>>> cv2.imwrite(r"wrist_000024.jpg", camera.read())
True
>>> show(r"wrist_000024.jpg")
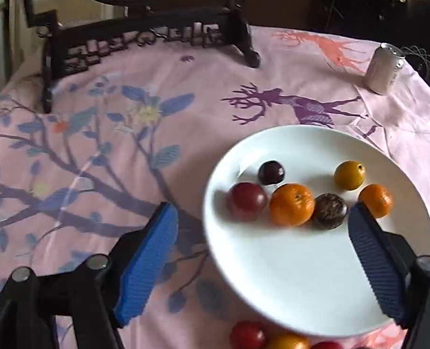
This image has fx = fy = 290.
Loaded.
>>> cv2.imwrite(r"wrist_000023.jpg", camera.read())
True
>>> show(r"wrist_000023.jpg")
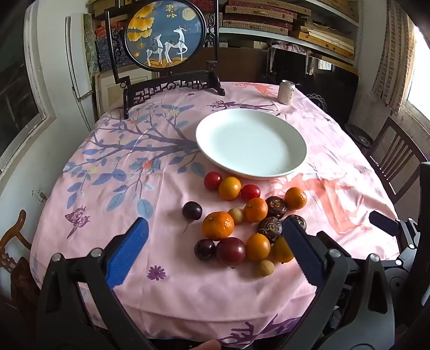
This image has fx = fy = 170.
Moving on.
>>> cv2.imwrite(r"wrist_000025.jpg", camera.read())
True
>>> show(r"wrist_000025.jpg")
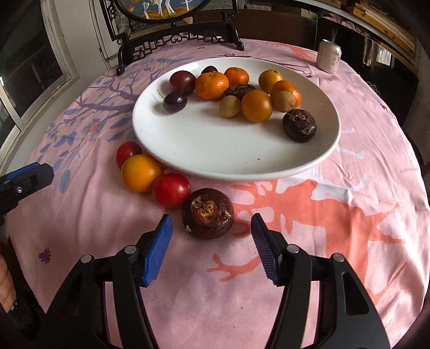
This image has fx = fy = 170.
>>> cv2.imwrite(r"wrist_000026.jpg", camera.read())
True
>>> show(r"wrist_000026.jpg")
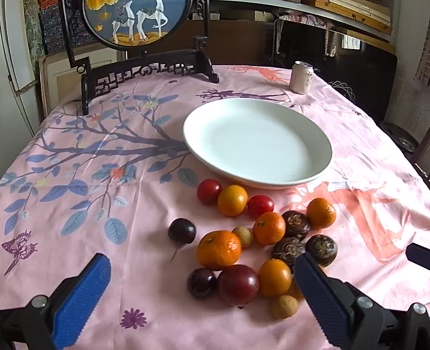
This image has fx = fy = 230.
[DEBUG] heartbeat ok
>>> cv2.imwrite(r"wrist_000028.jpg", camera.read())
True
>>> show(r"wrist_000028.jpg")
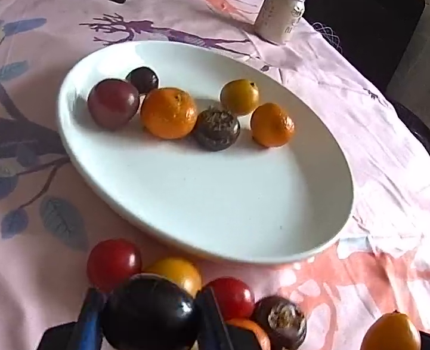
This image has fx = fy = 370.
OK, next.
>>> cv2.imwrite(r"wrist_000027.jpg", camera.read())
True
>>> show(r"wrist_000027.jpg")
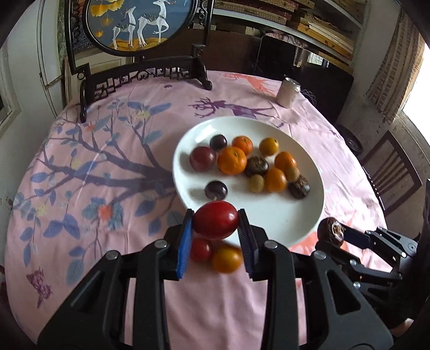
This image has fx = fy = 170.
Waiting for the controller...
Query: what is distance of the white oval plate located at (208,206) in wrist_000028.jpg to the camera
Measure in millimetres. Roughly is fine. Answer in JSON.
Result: {"answer_mm": 263}
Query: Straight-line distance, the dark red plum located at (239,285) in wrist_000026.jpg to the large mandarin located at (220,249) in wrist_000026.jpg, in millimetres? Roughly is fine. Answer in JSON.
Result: {"answer_mm": 39}
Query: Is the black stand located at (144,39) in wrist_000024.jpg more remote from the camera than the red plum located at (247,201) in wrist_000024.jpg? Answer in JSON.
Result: {"answer": true}
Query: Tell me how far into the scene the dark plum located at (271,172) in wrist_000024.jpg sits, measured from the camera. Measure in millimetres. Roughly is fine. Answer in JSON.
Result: {"answer_mm": 302}
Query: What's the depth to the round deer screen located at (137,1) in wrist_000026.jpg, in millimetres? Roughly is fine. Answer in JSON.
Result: {"answer_mm": 430}
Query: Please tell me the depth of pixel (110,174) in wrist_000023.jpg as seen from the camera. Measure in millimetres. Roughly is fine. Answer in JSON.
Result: {"answer_mm": 311}
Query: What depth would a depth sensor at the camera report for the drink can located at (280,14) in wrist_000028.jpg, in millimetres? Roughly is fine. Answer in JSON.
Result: {"answer_mm": 536}
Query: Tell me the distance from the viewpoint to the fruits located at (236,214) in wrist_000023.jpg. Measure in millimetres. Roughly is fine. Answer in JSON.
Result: {"answer_mm": 235}
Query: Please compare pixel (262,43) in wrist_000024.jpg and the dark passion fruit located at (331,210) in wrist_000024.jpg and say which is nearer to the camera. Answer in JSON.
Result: {"answer": "dark passion fruit located at (331,210) in wrist_000024.jpg"}
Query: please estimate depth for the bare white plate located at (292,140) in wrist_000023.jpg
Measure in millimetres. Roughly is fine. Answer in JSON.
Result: {"answer_mm": 372}
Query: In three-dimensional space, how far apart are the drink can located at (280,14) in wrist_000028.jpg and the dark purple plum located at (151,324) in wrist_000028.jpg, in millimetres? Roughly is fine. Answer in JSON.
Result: {"answer_mm": 539}
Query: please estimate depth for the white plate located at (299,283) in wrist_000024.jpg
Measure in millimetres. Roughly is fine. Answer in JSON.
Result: {"answer_mm": 252}
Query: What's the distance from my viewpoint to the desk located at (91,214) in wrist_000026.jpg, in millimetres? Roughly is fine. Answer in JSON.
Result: {"answer_mm": 265}
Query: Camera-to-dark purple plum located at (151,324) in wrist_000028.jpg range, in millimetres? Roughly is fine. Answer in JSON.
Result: {"answer_mm": 105}
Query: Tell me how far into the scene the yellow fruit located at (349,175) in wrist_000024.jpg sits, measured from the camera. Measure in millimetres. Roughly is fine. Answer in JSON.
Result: {"answer_mm": 298}
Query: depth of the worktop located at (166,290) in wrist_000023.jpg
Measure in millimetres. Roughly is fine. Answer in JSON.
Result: {"answer_mm": 164}
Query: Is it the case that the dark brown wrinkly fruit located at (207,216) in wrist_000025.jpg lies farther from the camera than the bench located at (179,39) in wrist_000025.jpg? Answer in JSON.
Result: {"answer": false}
